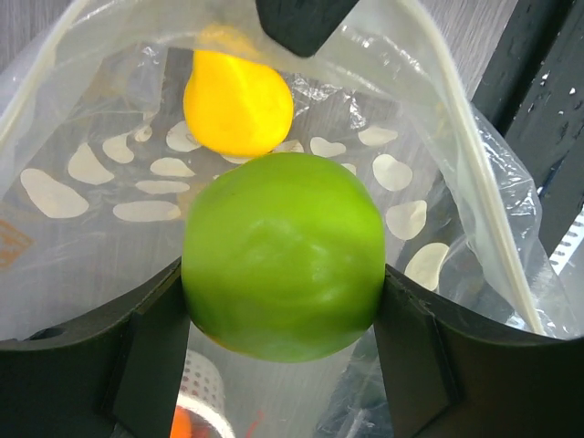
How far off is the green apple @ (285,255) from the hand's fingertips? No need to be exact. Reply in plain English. Straight-line range from the fingertips to the green apple @ (285,255): 0.05 m.
